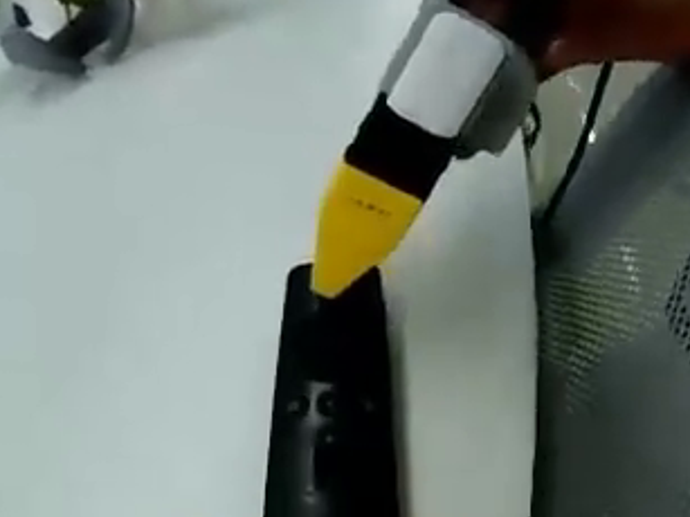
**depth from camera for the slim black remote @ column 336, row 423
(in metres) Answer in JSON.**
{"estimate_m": 0.117}

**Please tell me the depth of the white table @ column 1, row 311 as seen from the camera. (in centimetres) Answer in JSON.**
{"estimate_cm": 18.3}

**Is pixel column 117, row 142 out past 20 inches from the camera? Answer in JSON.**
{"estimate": false}

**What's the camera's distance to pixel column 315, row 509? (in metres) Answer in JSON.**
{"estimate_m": 0.101}

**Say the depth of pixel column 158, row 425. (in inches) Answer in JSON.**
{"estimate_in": 5.7}

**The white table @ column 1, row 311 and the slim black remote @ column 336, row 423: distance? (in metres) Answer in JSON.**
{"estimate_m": 0.176}

